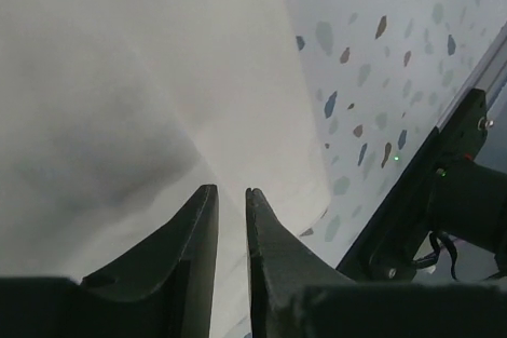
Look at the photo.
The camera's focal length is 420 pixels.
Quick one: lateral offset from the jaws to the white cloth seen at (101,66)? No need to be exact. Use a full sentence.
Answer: The horizontal offset in the image from the tool tip to the white cloth seen at (101,66) is 4 centimeters to the left.
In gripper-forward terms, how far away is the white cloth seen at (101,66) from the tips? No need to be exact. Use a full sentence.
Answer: The along-axis distance from the fingertips to the white cloth seen at (101,66) works out to 3 centimeters.
